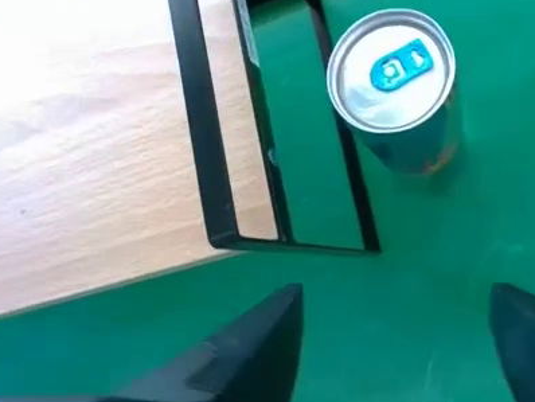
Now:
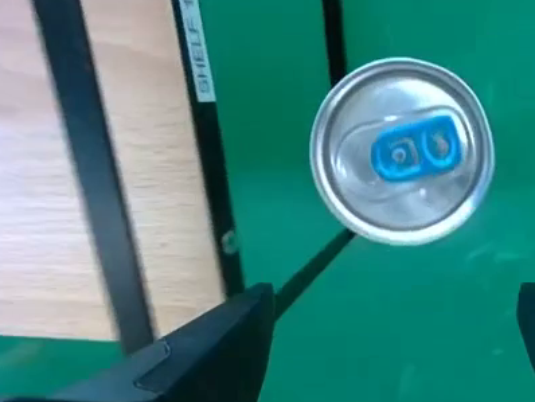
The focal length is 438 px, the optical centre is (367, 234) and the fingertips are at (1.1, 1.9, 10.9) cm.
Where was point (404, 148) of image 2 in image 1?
[392, 66]
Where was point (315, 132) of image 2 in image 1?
[330, 69]
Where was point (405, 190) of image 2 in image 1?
[394, 94]
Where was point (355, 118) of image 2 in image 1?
[355, 58]
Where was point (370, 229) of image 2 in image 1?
[373, 129]
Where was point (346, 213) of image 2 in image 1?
[354, 122]
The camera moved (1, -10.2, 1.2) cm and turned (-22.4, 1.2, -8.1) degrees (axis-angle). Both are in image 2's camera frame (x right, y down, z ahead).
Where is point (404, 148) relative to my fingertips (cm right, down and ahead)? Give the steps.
Same point in image 1: (392, 66)
Lens distortion: small
With the camera's turn undone = (392, 66) rotated by (22.4, -1.2, 8.1) degrees = (433, -172)
Parallax in y = -172 − 148 = -320 px
Pixels from centre = -172 − 234 = -406 px
Depth = (focal length × move down − pixels from centre × move ahead) ÷ parallax = (438 × (-10.2) − (-406) × 1.2) ÷ (-320) = (-4467.6 − (-487.2)) ÷ (-320) = -3980.4 ÷ (-320) = 12.4 cm
Right of the camera = (x − centre x) × depth ÷ focal length = (404 − 367) × 12.4 ÷ 438 = 1.0 cm
Down from the camera = (y − centre y) × depth ÷ focal length = (148 − 234) × 12.4 ÷ 438 = -2.4 cm
Offset = (right, down, depth) − fingertips = (1.0, -2.4, 12.4) − (1.1, 1.9, 10.9) = (-0.1, -4.3, 1.5) cm
Would closing now pinch that exact spot? no
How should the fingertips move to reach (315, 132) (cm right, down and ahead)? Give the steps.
Same point in image 1: (330, 69)
Lens distortion: small
With the camera's turn undone = (330, 69) rotated by (22.4, -1.2, 8.1) degrees = (354, -181)
Parallax in y = -181 − 132 = -313 px
Pixels from centre = -181 − 234 = -415 px
Depth = (focal length × move down − pixels from centre × move ahead) ÷ parallax = (438 × (-10.2) − (-415) × 1.2) ÷ (-313) = (-4467.6 − (-498)) ÷ (-313) = -3969.6 ÷ (-313) = 12.7 cm
Right of the camera = (x − centre x) × depth ÷ focal length = (315 − 367) × 12.7 ÷ 438 = -1.5 cm
Down from the camera = (y − centre y) × depth ÷ focal length = (132 − 234) × 12.7 ÷ 438 = -3.0 cm
Offset = (right, down, depth) − fingertips = (-1.5, -3.0, 12.7) − (1.1, 1.9, 10.9) = (-2.6, -4.9, 1.8) cm
Would closing now pinch that exact spot? no
